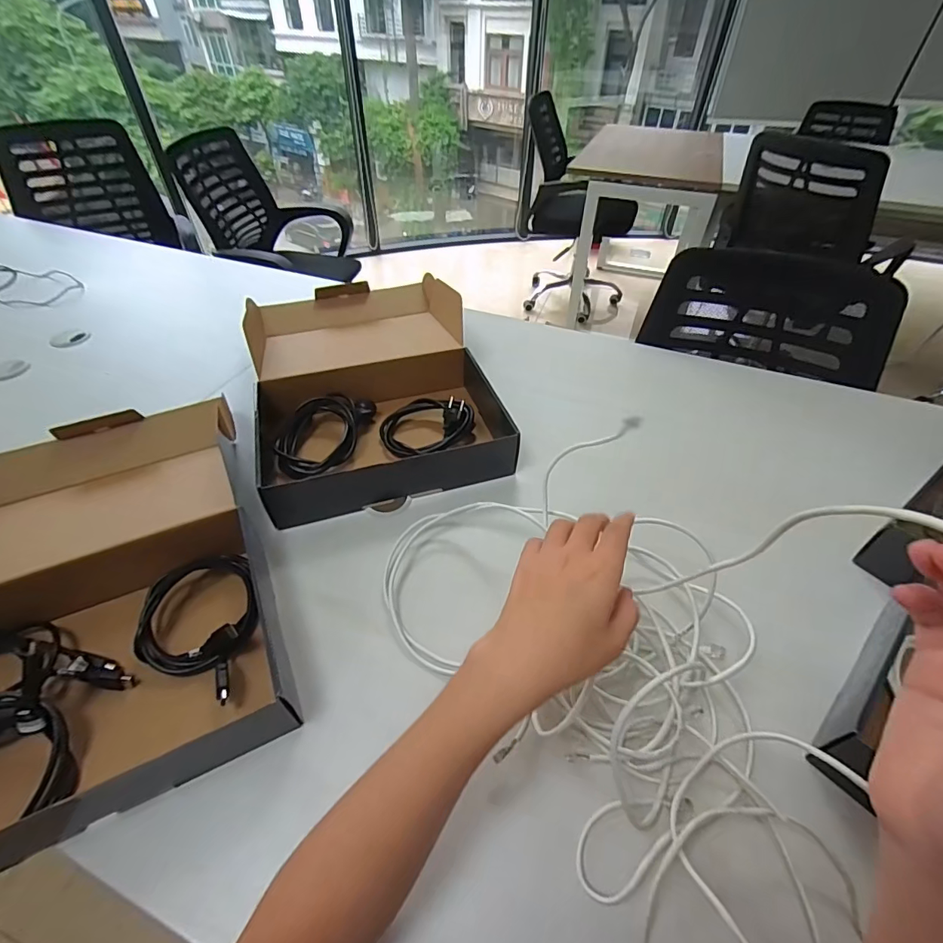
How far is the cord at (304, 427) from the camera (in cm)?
69.6
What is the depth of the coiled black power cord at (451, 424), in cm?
71.0
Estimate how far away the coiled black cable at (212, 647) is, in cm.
49.1
